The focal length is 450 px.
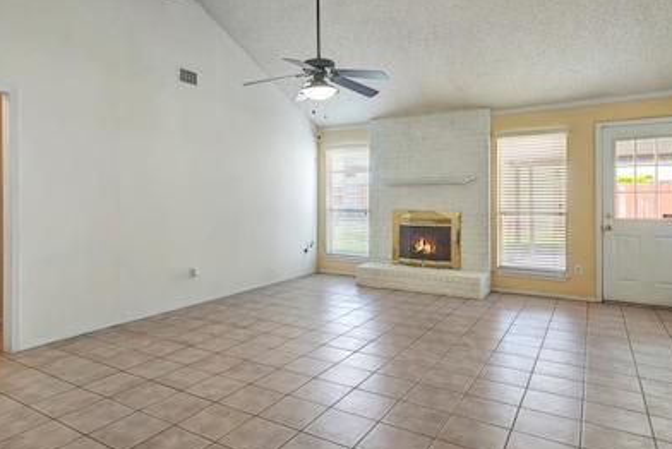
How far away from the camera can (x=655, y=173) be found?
5.53 meters

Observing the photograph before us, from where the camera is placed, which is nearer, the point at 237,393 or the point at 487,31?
the point at 237,393

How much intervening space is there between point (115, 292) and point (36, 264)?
0.85 metres

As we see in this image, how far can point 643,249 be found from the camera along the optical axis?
221 inches

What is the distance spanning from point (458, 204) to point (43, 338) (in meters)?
5.17

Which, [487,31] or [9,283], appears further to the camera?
[487,31]

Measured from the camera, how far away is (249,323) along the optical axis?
4.73m

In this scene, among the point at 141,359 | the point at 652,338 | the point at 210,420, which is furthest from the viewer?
the point at 652,338

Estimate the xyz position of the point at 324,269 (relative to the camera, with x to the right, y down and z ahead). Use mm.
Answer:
(-219, 754, 7849)

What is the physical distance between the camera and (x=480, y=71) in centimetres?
549

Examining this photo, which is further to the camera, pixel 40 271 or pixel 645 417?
pixel 40 271

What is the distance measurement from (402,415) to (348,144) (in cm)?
535

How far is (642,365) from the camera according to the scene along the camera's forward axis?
3.71 m

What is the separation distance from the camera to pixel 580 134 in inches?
230

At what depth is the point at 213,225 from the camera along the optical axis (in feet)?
18.4

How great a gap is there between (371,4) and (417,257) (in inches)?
142

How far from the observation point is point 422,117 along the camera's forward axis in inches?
261

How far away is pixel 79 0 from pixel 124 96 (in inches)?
36.9

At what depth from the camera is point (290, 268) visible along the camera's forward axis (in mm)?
7170

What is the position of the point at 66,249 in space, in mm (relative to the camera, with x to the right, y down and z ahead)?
(-2485, 218, 4028)

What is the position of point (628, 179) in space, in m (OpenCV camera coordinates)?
(3.53, -0.58, 5.66)

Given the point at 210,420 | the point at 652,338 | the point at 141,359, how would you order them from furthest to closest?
the point at 652,338 → the point at 141,359 → the point at 210,420

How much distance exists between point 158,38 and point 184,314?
121 inches
